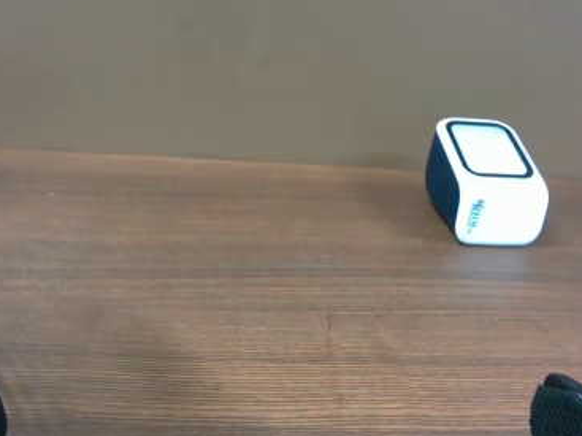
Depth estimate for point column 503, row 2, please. 56.0 centimeters
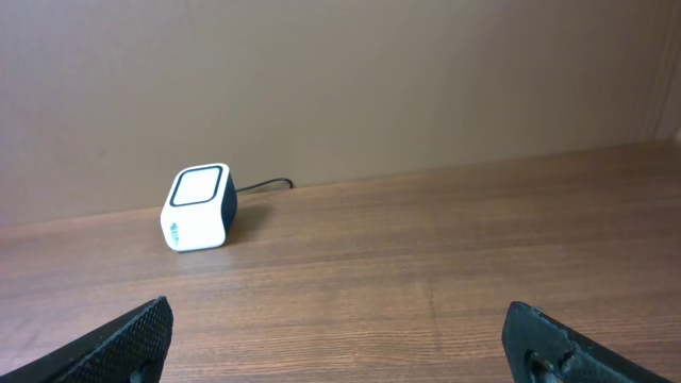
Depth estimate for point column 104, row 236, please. 58.6 centimeters
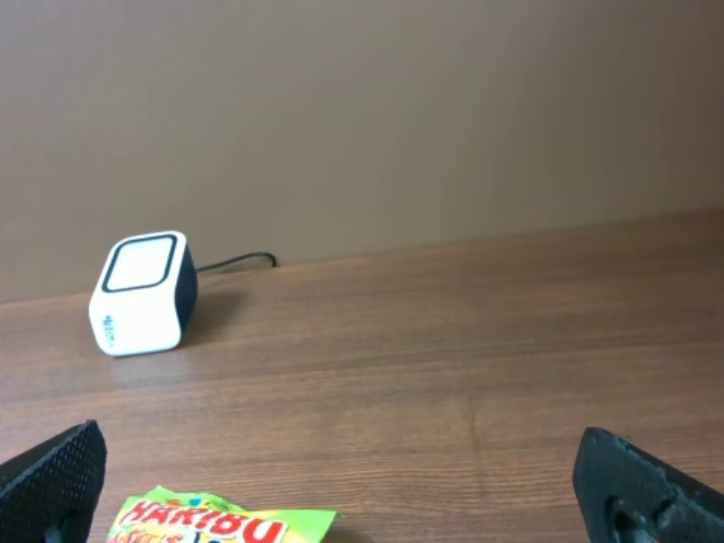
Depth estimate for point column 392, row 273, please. 57.8 centimeters
